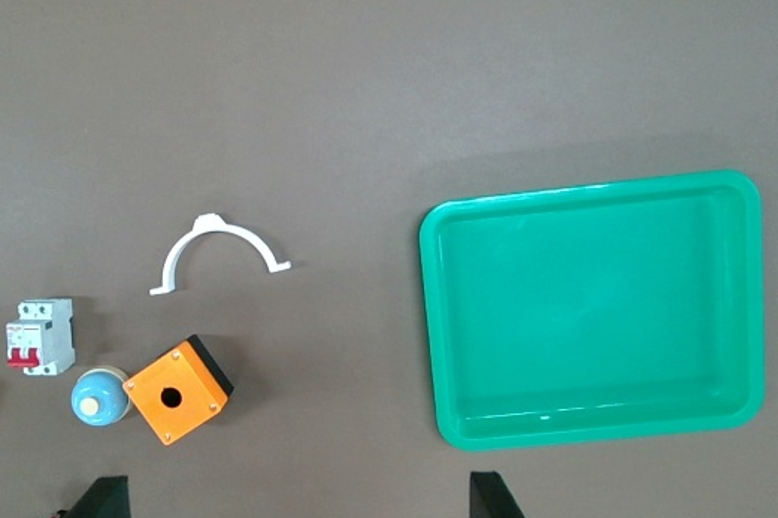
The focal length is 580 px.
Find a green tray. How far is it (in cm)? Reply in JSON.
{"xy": [595, 309], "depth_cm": 60.7}
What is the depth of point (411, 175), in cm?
59.7
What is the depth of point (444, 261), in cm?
60.8
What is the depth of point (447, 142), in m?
0.59
